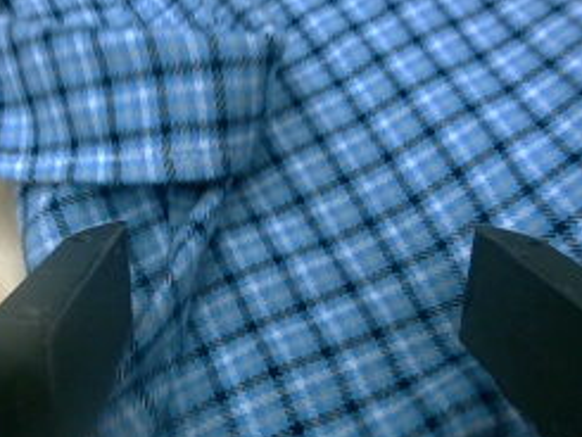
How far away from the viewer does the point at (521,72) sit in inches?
4.8
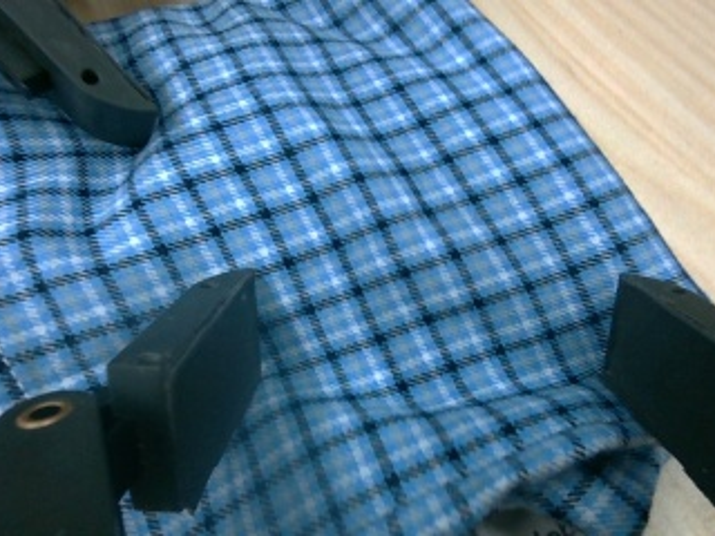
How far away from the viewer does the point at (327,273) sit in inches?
4.3
